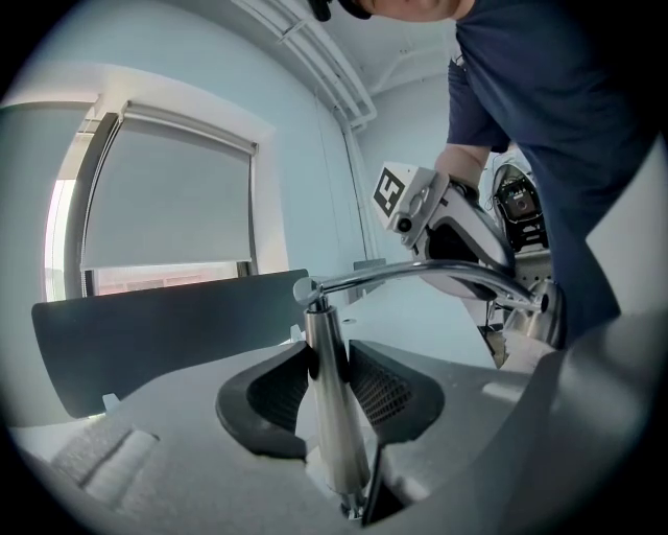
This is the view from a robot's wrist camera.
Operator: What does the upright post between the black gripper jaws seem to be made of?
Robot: Shiny metal
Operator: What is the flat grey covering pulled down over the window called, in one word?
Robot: Blind
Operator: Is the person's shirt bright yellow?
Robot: No, it's dark blue.
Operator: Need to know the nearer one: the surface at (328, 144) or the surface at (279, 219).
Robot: the surface at (279, 219)
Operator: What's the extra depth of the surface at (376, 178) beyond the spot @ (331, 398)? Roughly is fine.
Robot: 1601 mm
